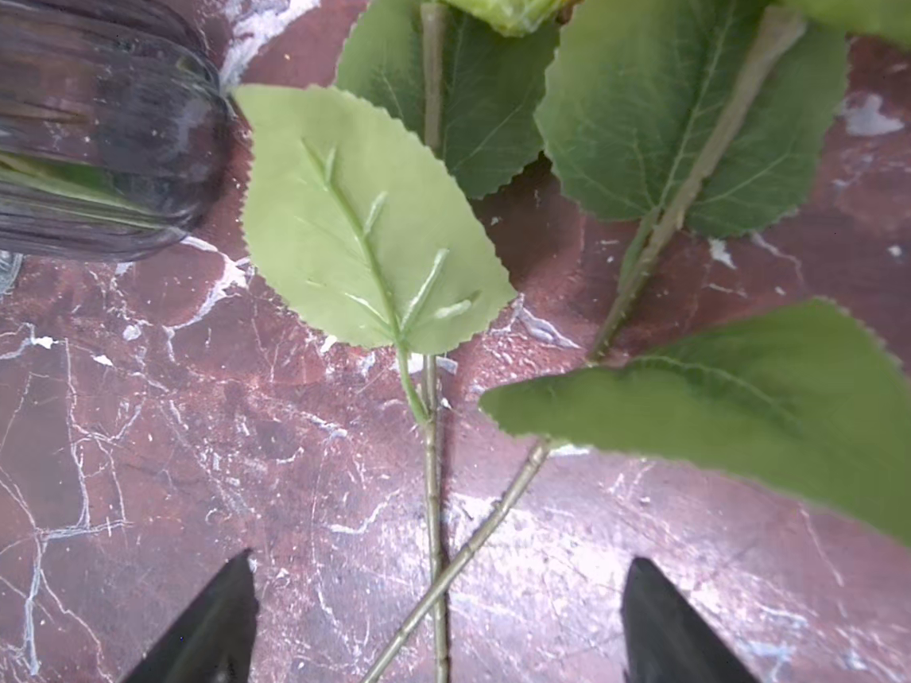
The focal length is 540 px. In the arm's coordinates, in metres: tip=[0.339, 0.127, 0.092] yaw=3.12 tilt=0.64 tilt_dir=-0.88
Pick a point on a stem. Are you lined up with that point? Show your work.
Stem: pixel (539, 453)
Where the gripper would land, going straight down: (549, 456)
Error right in the picture ≈ -0.004 m
Error up in the picture ≈ 0.000 m
Picture right, in the arm's axes = (cos(yaw), sin(yaw)) = (cos(3.12), sin(3.12)) = (-1.000, 0.022)
Picture up, in the arm's axes = (-sin(yaw), cos(yaw)) = (-0.022, -1.000)
Move = error right × picture right + error up × picture up = -0.004 × (-1.000, 0.022) + 0.000 × (-0.022, -1.000) = (0.004, 0.000) m
New position = tip + move = (0.339, 0.127) + (0.004, 0.000) = (0.343, 0.127) m
Distance to move = √(0.004² + 0.000²) = 0.004 m
Lined up (within 0.02 m)? 0.004 < 0.02, so yes
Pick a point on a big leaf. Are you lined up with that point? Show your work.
Big leaf: pixel (661, 29)
Where the gripper would land, going straight down: (549, 456)
Error right in the picture ≈ 0.033 m
Error up in the picture ≈ 0.109 m
Picture right, in the arm's axes = (cos(yaw), sin(yaw)) = (cos(3.12), sin(3.12)) = (-1.000, 0.022)
Picture up, in the arm's axes = (-sin(yaw), cos(yaw)) = (-0.022, -1.000)
Move = error right × picture right + error up × picture up = 0.033 × (-1.000, 0.022) + 0.109 × (-0.022, -1.000) = (-0.035, -0.108) m
New position = tip + move = (0.339, 0.127) + (-0.035, -0.108) = (0.304, 0.019) m
Distance to move = √((-0.035)² + (-0.108)²) = 0.114 m
Lined up (within 0.02 m)? 0.114 ≥ 0.02, so no
